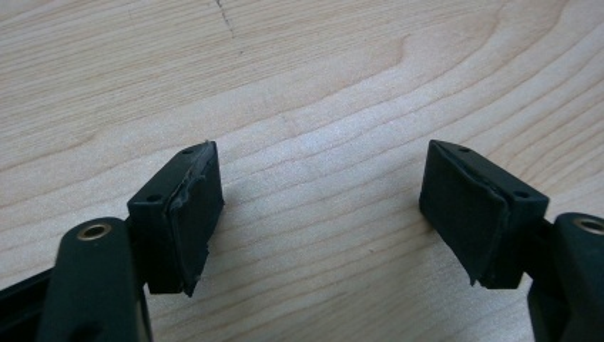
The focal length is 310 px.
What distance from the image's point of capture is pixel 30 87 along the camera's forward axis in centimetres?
12.6

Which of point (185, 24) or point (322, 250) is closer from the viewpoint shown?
point (322, 250)

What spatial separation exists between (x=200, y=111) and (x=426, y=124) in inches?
3.51

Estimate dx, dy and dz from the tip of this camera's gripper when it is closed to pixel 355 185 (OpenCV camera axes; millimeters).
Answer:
(14, 10, 2)

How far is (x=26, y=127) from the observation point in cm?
11.8

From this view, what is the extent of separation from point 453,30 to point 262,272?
13.7 centimetres

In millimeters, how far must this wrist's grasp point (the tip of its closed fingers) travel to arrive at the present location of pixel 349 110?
29

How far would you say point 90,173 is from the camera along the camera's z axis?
11.0cm

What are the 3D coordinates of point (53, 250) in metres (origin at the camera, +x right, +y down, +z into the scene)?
(-0.080, 0.025, 0.099)

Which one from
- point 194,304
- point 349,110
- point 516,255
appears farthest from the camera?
point 349,110

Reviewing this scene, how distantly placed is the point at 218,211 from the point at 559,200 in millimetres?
118

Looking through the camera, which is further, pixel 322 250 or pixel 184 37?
pixel 184 37

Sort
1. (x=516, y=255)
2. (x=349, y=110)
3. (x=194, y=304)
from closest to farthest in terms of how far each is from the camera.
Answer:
1. (x=516, y=255)
2. (x=194, y=304)
3. (x=349, y=110)

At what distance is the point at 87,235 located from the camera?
0.06 m

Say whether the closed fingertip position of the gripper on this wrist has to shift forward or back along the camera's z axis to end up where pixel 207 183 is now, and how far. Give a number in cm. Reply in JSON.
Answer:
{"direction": "back", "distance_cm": 2.5}

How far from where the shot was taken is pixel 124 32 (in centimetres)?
14.0

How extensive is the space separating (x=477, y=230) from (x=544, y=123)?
82 mm

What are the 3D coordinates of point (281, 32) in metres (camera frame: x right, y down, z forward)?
(-0.010, -0.064, 0.142)

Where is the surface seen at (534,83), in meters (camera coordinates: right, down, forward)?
(0.099, -0.038, 0.131)

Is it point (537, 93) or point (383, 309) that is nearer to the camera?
point (383, 309)

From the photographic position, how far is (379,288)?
0.10m

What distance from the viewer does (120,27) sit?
0.14 meters

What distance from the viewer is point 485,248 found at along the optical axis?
0.229 ft

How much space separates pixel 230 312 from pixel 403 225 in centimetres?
6.1

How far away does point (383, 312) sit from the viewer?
9.2cm

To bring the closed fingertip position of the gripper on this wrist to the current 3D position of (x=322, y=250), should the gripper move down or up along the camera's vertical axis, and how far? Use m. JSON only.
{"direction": "down", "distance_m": 0.030}

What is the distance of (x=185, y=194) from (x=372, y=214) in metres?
0.06
